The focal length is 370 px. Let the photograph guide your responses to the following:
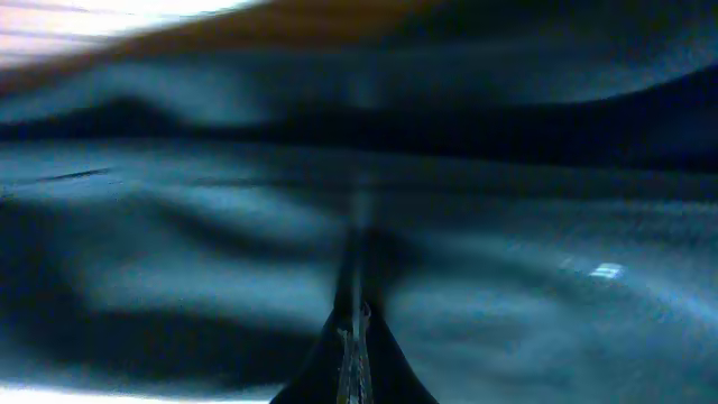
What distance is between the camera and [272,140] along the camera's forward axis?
9.0cm

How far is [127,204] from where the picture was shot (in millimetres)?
97

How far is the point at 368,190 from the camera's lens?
0.313 feet

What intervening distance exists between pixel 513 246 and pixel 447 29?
0.199 feet

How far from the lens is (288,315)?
111 mm

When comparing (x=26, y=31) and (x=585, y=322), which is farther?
(x=585, y=322)

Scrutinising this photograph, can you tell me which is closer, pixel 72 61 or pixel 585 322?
pixel 72 61

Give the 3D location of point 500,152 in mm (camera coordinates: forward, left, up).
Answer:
(92, -37, 12)

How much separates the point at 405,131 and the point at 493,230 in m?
0.038

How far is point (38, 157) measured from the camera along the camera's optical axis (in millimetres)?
90

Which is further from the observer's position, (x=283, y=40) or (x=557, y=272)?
(x=557, y=272)

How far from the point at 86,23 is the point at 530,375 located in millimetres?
159

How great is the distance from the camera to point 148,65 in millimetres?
81

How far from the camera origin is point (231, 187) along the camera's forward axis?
0.096m

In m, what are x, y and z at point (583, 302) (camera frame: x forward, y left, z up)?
(0.111, -0.070, -0.032)

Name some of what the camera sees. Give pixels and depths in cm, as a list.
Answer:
- black trousers [505, 225]: 10.0 cm

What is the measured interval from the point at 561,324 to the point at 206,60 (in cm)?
12.6

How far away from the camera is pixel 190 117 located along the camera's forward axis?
0.287ft
